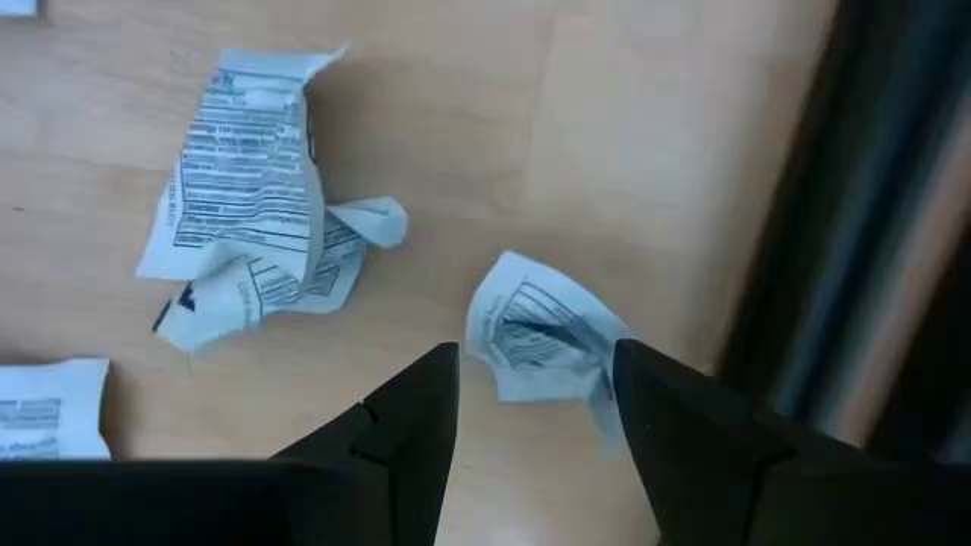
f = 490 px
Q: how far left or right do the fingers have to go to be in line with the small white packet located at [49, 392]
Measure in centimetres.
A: Roughly 11.0 centimetres to the left for the small white packet located at [49, 392].
